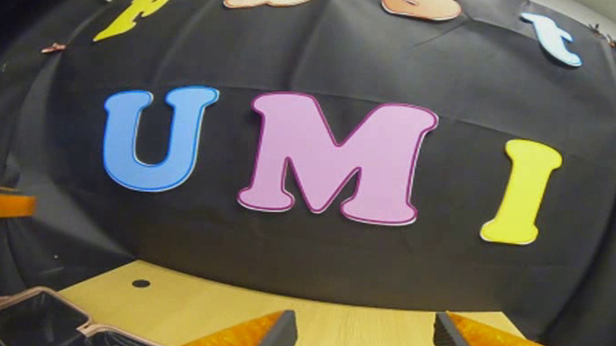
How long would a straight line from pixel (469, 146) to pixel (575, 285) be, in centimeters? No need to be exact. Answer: About 64 centimeters apart.
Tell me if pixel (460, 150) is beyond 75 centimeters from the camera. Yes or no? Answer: no
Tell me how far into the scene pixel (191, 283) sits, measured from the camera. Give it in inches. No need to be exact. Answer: I'd estimate 27 inches.
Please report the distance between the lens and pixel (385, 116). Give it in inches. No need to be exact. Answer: Around 20 inches.
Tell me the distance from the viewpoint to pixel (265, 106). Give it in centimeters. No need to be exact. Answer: I'd estimate 55 centimeters.
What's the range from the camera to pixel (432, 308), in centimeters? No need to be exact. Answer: Roughly 55 centimeters from the viewpoint.
